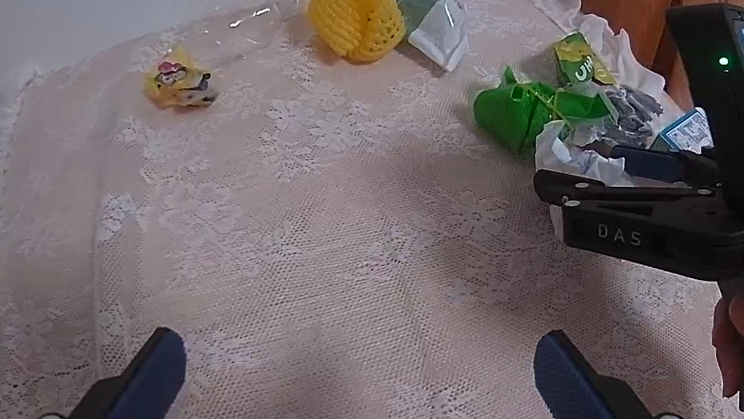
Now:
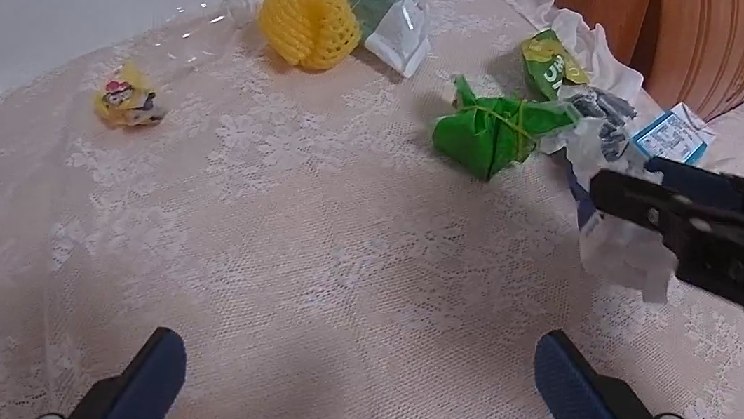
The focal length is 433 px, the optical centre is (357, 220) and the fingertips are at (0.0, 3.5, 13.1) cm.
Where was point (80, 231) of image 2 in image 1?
[131, 204]
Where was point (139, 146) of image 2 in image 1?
[190, 126]
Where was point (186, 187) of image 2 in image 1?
[240, 165]
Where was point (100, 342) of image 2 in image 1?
[150, 312]
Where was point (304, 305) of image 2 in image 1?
[360, 278]
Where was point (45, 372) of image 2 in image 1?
[92, 341]
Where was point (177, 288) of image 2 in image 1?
[231, 259]
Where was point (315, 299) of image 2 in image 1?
[370, 272]
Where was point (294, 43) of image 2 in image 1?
[343, 35]
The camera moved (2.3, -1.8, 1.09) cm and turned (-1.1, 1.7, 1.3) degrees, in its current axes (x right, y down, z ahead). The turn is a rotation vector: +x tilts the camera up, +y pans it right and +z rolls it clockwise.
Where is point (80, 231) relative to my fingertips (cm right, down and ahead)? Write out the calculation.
Same point in image 1: (131, 204)
Lens distortion: too large to triangulate
Depth by eye: about 23.1 cm
Right of the camera: about -17.3 cm
Down from the camera: about 0.7 cm
From the fingertips = (right, down, depth) - fingertips = (-17.3, 0.7, 23.1) - (0.0, 3.5, 13.1) = (-17.3, -2.8, 10.0) cm
Between the fingers? no
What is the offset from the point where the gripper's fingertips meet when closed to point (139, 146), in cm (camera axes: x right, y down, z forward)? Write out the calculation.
Same point in image 1: (190, 126)
Lens distortion: too large to triangulate
Depth by eye: about 27.0 cm
Right of the camera: about -15.2 cm
Down from the camera: about -5.2 cm
From the fingertips = (right, down, depth) - fingertips = (-15.2, -5.2, 27.0) - (0.0, 3.5, 13.1) = (-15.2, -8.7, 13.9) cm
Between the fingers? no
